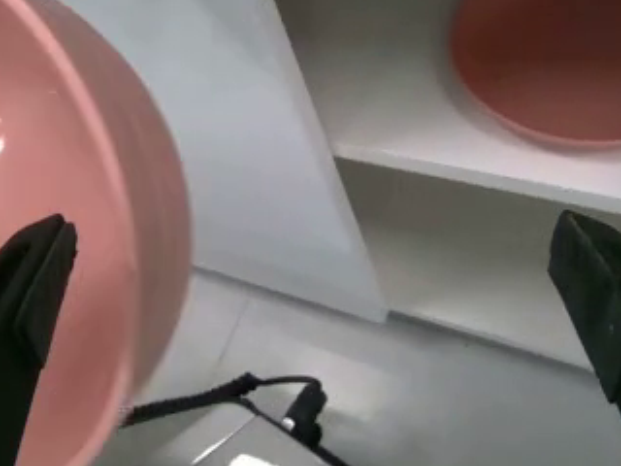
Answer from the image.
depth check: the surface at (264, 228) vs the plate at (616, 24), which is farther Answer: surface at (264, 228)
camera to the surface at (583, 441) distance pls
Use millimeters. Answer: 644
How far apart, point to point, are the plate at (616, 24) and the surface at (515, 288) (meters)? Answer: 0.290
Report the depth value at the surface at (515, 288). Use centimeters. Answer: 60.5
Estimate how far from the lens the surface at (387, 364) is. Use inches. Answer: 28.4
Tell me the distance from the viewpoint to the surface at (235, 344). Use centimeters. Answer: 78.0
